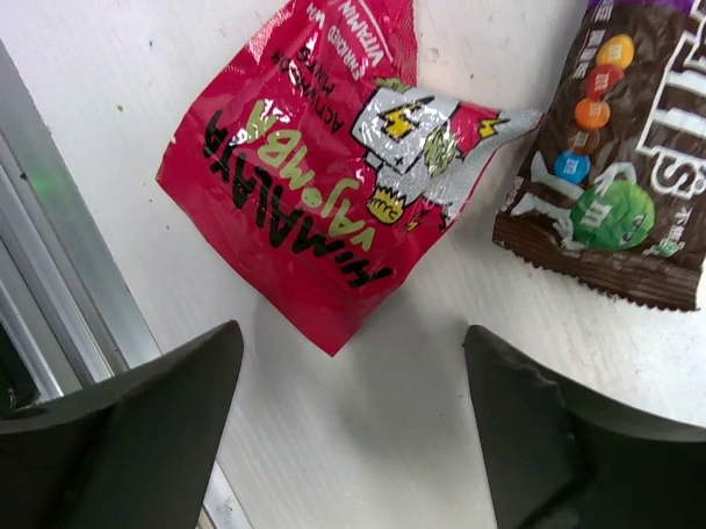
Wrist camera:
Along the tool's pointing axis, how far past the tip is the metal rail at [70, 302]?

0.021 m

Along the tool's pointing axis, how far past the tip is the pink-red packet at [337, 186]?

0.023 m

Along the tool's pointing axis, how far past the tip is the brown bar at [645, 174]?

0.016 m

For alignment with the brown bar at [645, 174], is a left correction of the hand required?

no

Is the metal rail at [70, 302] right of the gripper or left of it?

left

teleop check: sideways distance from claw to the pink-red packet at [337, 186]?

left 0.004 m

